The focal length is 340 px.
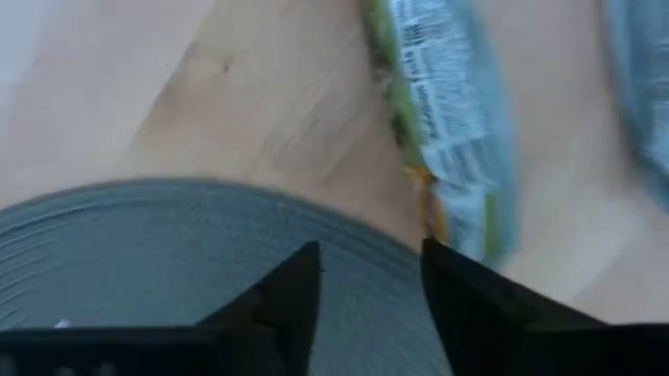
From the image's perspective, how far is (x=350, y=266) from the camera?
150 mm

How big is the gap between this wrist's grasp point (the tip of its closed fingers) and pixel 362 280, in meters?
0.05

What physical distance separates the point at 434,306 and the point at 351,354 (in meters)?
0.08

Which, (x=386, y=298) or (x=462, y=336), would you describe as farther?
(x=386, y=298)

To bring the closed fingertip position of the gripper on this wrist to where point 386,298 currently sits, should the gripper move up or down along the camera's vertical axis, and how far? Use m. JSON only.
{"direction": "down", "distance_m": 0.029}

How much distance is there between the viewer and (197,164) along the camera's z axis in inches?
5.72

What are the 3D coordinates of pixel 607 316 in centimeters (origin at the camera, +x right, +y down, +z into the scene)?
(12.4, 5.7, 15.3)

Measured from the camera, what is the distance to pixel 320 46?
0.14m

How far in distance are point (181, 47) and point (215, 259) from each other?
0.09 metres

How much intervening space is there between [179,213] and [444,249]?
112 millimetres

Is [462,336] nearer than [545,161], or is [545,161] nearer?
[462,336]

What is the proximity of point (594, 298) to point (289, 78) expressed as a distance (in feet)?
0.55

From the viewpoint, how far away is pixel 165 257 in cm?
14.9

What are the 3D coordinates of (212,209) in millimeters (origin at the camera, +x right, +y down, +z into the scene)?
(-54, 8, 146)

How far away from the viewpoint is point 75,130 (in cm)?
14.7

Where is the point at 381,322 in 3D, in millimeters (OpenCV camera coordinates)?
(20, 59, 153)

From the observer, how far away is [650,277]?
0.15 meters

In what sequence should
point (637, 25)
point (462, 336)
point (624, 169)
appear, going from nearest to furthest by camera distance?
point (462, 336) < point (637, 25) < point (624, 169)

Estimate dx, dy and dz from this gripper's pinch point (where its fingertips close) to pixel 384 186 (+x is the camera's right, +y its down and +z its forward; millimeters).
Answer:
(10, -21, 36)

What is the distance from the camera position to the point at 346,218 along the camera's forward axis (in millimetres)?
147

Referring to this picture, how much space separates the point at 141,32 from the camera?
0.14 m

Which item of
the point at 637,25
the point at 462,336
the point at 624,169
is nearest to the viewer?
the point at 462,336

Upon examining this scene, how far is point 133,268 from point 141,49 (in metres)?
0.10

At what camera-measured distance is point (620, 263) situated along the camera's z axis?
0.491 ft

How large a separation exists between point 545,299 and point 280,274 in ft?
0.18

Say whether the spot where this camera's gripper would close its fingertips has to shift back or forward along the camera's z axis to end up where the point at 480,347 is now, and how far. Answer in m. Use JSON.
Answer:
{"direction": "back", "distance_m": 0.039}
